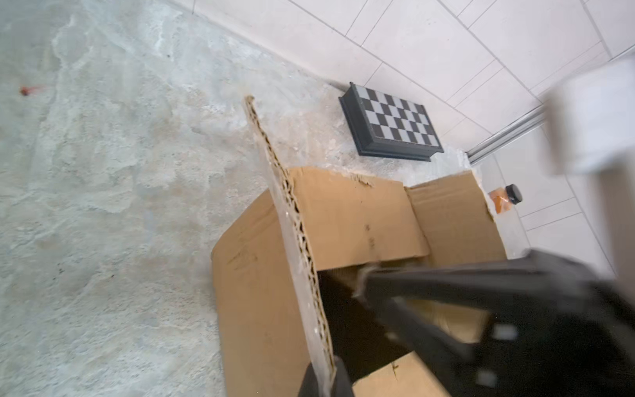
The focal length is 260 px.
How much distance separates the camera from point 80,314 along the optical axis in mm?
206

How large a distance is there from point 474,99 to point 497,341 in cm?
70.0

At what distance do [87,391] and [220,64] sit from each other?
1.252 feet

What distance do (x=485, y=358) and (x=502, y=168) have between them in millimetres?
827

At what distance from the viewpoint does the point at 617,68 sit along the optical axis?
0.080 m

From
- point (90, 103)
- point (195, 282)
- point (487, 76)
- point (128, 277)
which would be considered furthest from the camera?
point (487, 76)

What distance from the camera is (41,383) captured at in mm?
179

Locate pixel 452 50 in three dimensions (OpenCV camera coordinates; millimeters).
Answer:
(272, -274, 545)

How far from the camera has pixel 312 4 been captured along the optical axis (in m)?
0.454

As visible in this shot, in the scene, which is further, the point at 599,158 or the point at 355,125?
the point at 355,125

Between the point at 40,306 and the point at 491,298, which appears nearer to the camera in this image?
the point at 491,298

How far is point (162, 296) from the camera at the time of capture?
240 mm

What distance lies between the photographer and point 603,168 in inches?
3.32

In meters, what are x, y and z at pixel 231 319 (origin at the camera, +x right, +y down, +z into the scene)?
(-0.071, 0.093, 0.210)

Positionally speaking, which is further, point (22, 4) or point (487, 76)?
point (487, 76)

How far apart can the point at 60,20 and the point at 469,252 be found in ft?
1.510

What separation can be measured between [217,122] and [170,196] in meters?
0.119

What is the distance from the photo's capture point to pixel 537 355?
3.54 inches

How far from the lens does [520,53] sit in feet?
1.839

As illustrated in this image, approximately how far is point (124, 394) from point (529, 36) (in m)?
0.790

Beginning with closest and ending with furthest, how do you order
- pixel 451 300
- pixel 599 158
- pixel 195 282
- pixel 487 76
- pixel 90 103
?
pixel 599 158 < pixel 451 300 < pixel 195 282 < pixel 90 103 < pixel 487 76

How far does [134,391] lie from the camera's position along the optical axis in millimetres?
201

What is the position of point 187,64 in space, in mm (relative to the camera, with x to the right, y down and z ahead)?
(-173, -165, 372)
